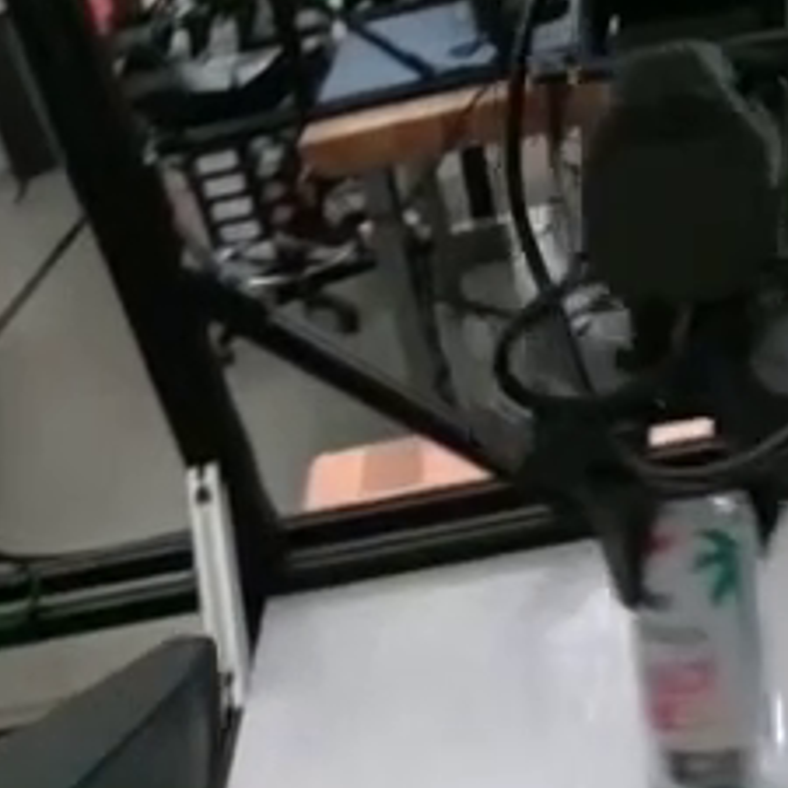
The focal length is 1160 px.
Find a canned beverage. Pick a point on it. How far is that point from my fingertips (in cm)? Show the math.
Where the fingertips would meet: pixel (543, 715), depth ≈ 10.9 cm
Canned beverage: pixel (702, 663), depth ≈ 48.4 cm
Forward = object depth - fingertip depth = 48.4 - 10.9 = 37.5 cm
Right of the fingertips ≈ 10.3 cm
Down from the fingertips ≈ 4.2 cm
Straight-line distance = √(forward² + right² + down²) = √(37.5² + 10.3² + 4.2²) = 39.1 cm
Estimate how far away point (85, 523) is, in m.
2.805
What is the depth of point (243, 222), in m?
2.390
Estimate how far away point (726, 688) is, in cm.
48.5
